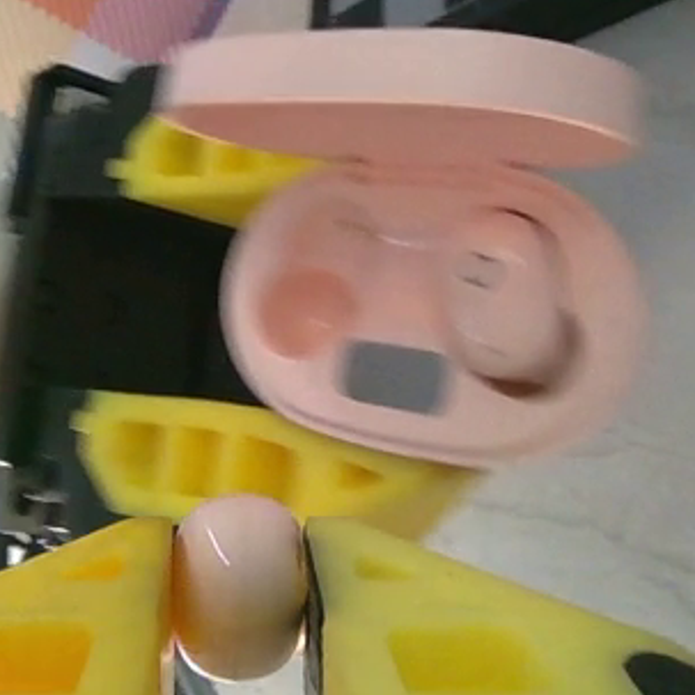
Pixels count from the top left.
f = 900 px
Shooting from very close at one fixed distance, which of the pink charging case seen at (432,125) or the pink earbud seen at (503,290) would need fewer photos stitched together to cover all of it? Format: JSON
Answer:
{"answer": "the pink earbud"}
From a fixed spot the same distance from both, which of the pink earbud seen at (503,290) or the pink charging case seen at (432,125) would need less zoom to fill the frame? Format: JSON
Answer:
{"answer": "the pink charging case"}
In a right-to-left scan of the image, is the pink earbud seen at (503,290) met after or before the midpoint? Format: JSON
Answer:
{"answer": "before"}
